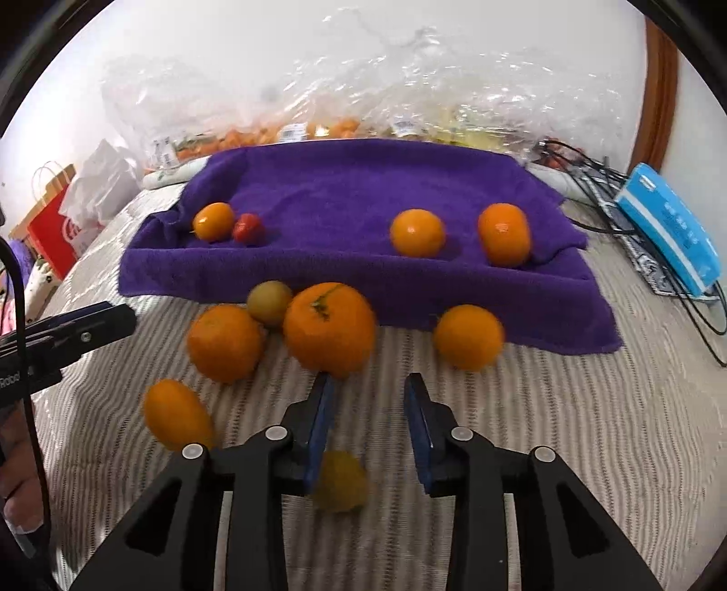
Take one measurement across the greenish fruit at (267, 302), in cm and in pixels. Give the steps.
Physical span ~ 2.4 cm
Endpoints: (260, 321), (277, 280)
Apparent span = sqrt((277 - 260)**2 + (321 - 280)**2) = 44 px
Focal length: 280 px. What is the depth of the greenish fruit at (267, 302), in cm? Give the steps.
Depth = focal length * physical span / apparent span = 280 * 2.4 / 44 = 15.3 cm
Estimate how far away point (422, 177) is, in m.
0.262
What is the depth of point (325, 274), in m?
0.141
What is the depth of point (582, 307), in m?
0.121
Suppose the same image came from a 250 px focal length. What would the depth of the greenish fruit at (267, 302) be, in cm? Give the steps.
Depth = focal length * physical span / apparent span = 250 * 2.4 / 44 = 13.6 cm
